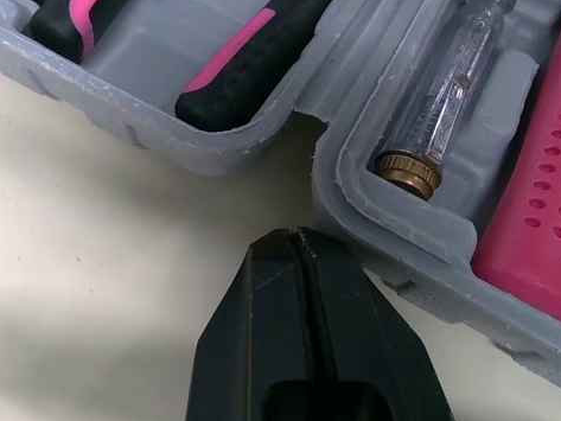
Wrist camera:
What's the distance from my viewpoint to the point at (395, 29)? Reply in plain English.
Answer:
Measured from the camera, the point at (395, 29) is 10.4 cm away.
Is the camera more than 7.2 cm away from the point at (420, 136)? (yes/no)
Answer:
Yes.
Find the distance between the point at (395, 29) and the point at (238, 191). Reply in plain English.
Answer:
A string stretched from the point at (395, 29) to the point at (238, 191) would measure 5.0 cm.
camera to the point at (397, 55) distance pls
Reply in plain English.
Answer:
From the viewpoint of this photo, the point at (397, 55) is 10.0 cm away.
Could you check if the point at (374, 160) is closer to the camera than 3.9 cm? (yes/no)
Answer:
No.
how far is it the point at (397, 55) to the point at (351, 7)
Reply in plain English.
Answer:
The estimated distance from the point at (351, 7) to the point at (397, 55) is 1.6 cm.
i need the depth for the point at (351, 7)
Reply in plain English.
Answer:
The distance between the lens and the point at (351, 7) is 10.4 cm.
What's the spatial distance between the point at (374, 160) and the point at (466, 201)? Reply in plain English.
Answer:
The distance from the point at (374, 160) to the point at (466, 201) is 2.3 cm.
